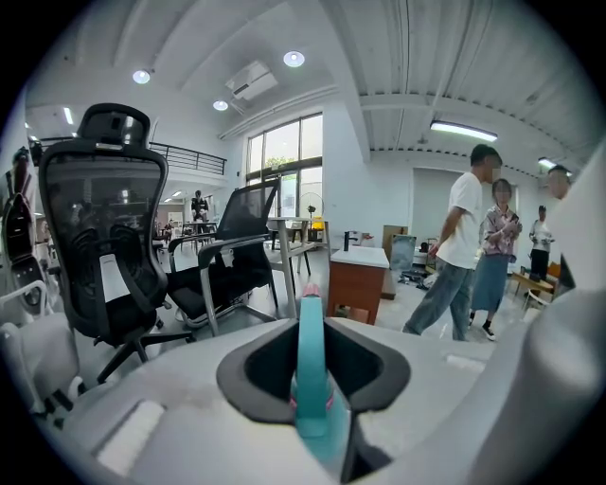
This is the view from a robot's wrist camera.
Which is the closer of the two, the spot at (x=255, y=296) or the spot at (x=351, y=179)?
the spot at (x=255, y=296)
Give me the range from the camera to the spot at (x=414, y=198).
about 2.78 m
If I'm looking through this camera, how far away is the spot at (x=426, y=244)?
about 2.74 m
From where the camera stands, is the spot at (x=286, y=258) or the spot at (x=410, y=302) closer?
the spot at (x=286, y=258)
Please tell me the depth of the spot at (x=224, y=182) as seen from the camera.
about 4.96 m
